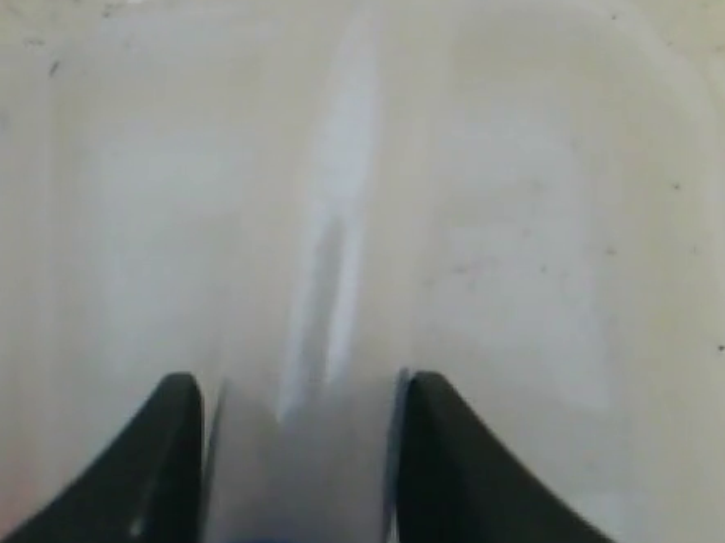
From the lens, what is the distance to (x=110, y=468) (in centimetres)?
8.5

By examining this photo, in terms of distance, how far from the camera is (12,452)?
0.134 m

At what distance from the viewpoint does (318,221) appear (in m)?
0.133

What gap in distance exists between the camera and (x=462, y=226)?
13.6 cm

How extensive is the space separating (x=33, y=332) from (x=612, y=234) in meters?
0.098

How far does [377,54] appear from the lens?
13.2 cm

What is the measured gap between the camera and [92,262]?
0.134m

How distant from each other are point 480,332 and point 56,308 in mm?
71

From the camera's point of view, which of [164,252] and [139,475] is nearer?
[139,475]

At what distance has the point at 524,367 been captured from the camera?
13.8 cm

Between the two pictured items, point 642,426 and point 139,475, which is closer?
point 139,475

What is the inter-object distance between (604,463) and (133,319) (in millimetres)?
82

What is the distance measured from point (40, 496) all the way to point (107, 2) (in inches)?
3.29

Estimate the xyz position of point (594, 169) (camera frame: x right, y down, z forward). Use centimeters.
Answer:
(3.8, -1.7, 13.7)

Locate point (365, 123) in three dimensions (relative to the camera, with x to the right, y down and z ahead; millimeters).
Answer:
(1, -25, 133)

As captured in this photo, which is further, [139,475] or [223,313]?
[223,313]

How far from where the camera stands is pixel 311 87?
13.2 cm

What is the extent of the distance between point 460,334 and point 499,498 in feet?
0.178

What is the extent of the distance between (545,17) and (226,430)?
0.086 metres

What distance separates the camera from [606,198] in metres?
0.137

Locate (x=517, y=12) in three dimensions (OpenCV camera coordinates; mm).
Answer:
(26, -43, 134)
